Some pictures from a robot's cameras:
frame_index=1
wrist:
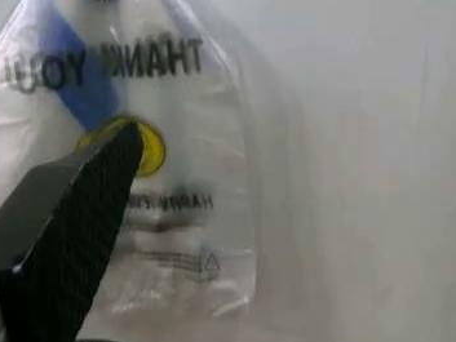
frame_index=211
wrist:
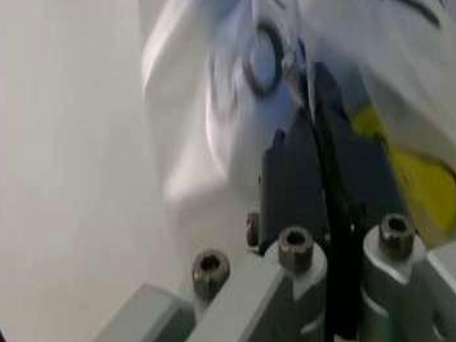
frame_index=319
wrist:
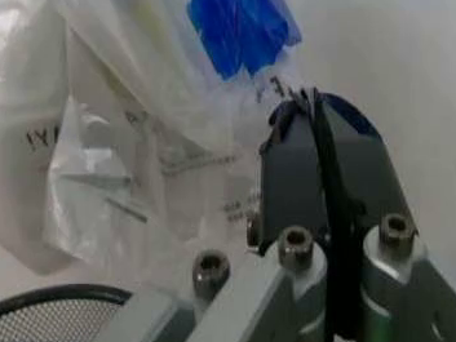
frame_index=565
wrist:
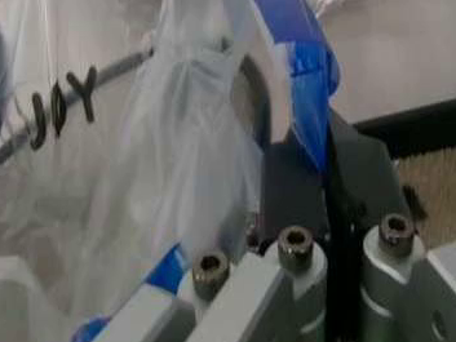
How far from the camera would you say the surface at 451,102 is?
The depth is 0.441 m.
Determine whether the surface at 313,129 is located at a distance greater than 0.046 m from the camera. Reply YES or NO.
YES.
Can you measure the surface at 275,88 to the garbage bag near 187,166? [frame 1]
They're about 0.130 m apart.
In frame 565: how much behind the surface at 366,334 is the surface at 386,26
Estimated 0.329 m.
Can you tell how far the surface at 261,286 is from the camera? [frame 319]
It's 0.075 m away.
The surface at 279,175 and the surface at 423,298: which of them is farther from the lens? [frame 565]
It would be the surface at 279,175.
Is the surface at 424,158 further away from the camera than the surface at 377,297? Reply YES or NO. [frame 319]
YES.
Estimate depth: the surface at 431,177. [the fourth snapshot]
Around 0.460 m.
